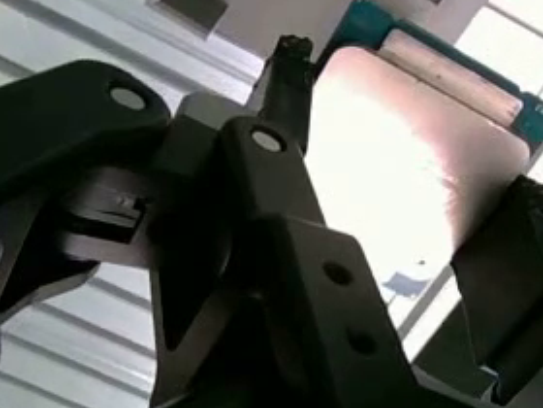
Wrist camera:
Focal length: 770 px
Along the camera's viewing axis, the surface at <398, 208> is 148 millimeters out.
As the crow flies, the surface at <398, 208> to the surface at <518, 109> is 29 millimeters.
The camera is separated from the surface at <427, 191> by 146 millimeters.
Along the camera's viewing axis, the surface at <2, 238> is 90 millimeters out.
In the real scene, the surface at <97, 20> and the surface at <450, 401> are separated by 375 millimeters, point to point.
Straight-line distance, the surface at <427, 191> to the surface at <289, 189>: 53 millimeters.
Along the camera's viewing axis, the surface at <518, 109> is 137 millimeters out.
The surface at <450, 401> is at a depth of 83 millimeters.
